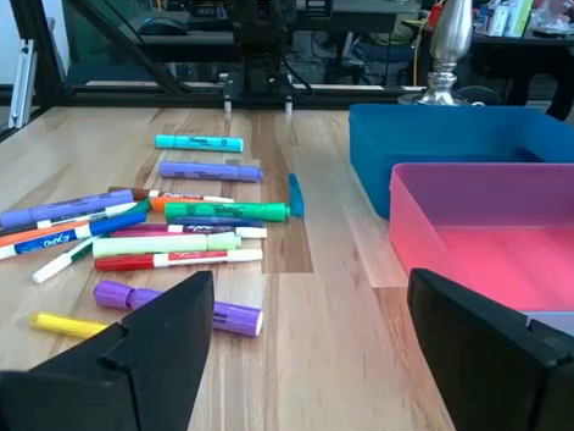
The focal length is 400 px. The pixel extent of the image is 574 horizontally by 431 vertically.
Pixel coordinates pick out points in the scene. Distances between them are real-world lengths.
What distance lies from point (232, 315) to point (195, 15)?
0.418 metres

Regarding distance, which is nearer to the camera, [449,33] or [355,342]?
[355,342]

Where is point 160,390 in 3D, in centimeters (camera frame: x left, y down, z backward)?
(2.3, 3.1, -7.0)

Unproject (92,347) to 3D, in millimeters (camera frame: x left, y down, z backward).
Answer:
(32, 22, -64)

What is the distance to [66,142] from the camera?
0.547 m

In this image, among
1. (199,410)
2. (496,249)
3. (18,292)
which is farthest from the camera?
(496,249)

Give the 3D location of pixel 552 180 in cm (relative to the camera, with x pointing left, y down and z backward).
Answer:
(-25.2, -3.3, -37.6)

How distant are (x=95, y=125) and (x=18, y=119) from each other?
0.385 ft

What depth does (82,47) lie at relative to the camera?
2359mm

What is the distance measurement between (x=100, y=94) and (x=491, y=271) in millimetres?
676

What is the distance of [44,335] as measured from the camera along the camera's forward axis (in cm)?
26.2

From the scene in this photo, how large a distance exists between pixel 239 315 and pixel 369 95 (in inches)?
23.94

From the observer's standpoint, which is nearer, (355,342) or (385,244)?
(355,342)

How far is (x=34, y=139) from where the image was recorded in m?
0.552

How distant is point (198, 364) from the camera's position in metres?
0.090

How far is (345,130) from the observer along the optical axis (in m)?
0.629

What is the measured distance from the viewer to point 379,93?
0.778 m

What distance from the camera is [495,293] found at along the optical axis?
0.316 m

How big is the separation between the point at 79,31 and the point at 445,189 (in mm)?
2611

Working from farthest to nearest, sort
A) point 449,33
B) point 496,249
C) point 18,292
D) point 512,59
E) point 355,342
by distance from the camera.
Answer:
point 512,59 > point 449,33 > point 496,249 > point 18,292 > point 355,342

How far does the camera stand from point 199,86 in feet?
2.496

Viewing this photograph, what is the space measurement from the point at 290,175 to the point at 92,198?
217mm

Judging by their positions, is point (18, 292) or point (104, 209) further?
point (104, 209)
